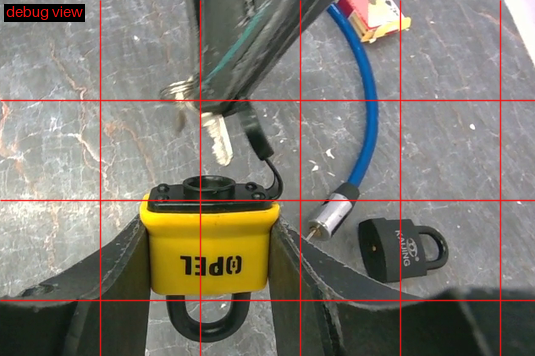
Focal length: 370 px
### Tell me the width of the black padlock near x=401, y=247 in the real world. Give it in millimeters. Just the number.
52

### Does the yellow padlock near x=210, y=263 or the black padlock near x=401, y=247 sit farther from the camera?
black padlock

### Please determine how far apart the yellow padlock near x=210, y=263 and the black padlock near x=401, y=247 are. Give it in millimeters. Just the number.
253

